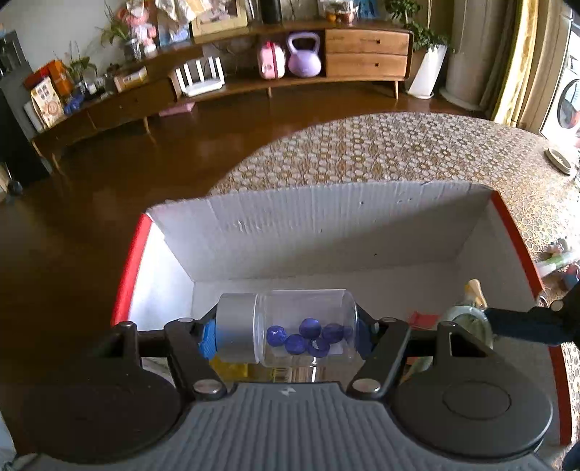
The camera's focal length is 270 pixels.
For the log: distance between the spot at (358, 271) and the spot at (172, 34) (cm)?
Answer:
170
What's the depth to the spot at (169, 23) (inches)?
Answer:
42
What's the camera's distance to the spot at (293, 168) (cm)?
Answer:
36
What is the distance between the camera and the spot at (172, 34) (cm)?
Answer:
115
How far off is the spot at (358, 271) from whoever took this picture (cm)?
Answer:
26
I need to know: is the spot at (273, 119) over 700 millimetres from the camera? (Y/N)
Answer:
Y
